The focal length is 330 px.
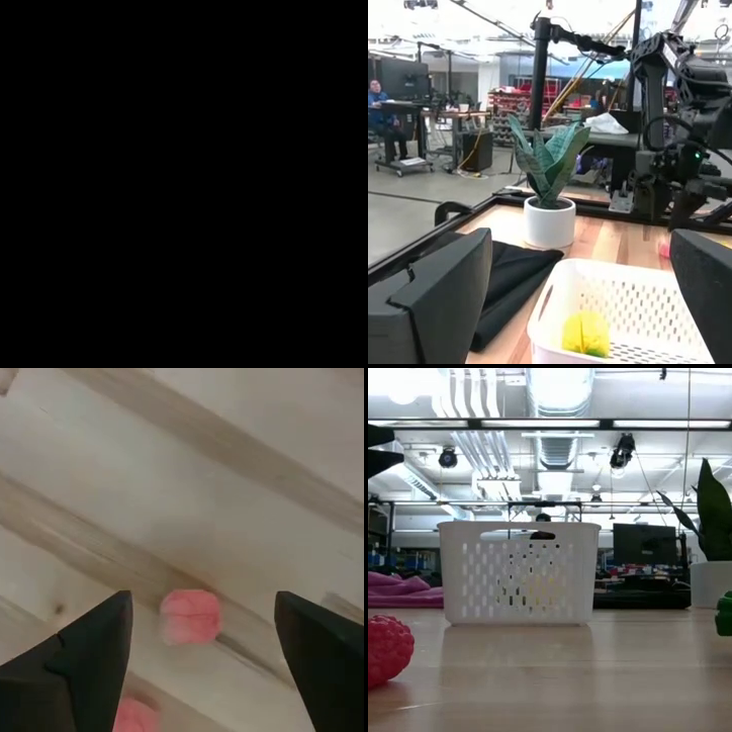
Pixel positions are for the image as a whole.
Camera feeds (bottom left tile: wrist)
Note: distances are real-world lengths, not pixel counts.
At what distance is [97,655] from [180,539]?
0.320ft

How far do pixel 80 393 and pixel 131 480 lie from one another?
49 mm

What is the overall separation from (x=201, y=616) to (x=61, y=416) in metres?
0.12

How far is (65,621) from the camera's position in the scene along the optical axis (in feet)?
0.55

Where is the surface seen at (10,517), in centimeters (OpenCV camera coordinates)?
(-8.7, -1.6, 16.5)

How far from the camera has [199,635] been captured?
15.1cm

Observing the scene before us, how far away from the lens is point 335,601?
160 millimetres

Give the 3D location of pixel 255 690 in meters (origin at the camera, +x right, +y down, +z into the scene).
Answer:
(0.037, 0.072, 0.167)

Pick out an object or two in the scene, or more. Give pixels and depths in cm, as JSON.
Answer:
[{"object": "small pink-red berry", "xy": [190, 616], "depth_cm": 15.0}]

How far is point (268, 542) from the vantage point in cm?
15.9

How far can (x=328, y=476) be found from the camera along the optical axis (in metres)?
0.15

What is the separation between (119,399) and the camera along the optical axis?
157 millimetres

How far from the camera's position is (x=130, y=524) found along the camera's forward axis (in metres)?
0.16

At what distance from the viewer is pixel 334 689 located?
0.252 ft

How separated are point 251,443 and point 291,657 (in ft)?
0.33
